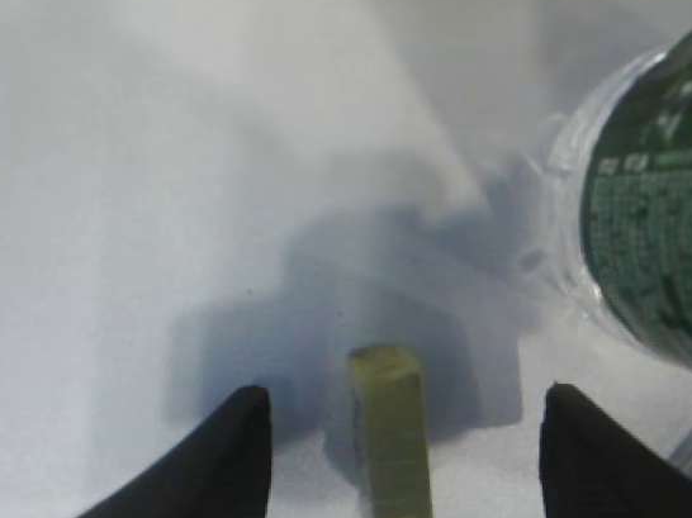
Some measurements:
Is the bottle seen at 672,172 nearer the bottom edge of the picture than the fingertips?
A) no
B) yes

A

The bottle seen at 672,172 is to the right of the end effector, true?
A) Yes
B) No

A

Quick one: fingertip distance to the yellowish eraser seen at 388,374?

1.7 centimetres

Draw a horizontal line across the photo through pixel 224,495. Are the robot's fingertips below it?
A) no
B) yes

A

